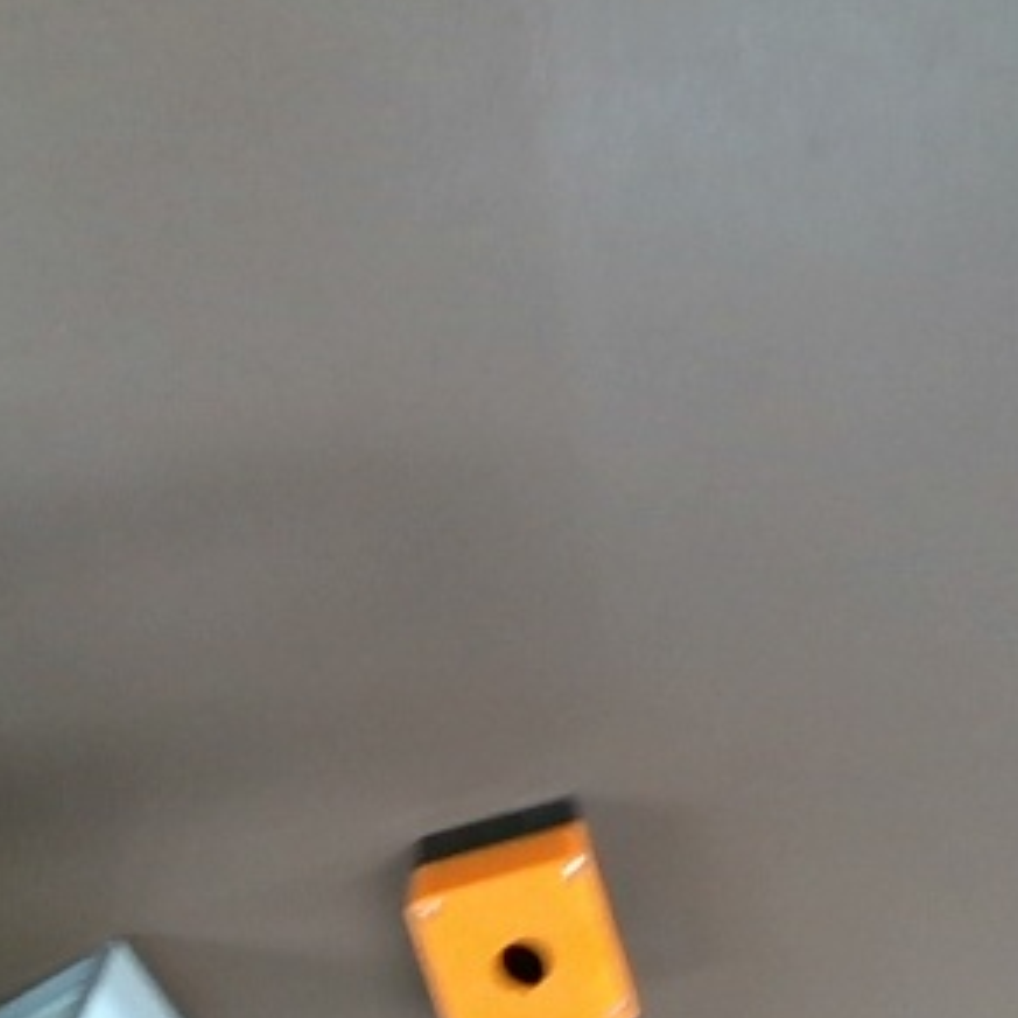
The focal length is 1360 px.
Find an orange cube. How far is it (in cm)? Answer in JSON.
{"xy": [512, 925], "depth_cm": 52.9}
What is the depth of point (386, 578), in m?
0.56
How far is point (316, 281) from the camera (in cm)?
52.7
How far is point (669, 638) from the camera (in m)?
0.56
